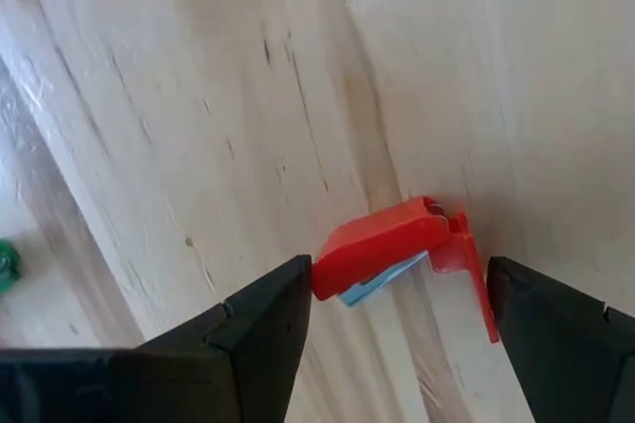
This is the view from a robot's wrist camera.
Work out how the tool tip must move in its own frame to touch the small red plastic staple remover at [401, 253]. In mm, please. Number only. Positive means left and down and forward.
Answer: [2, -14, -10]
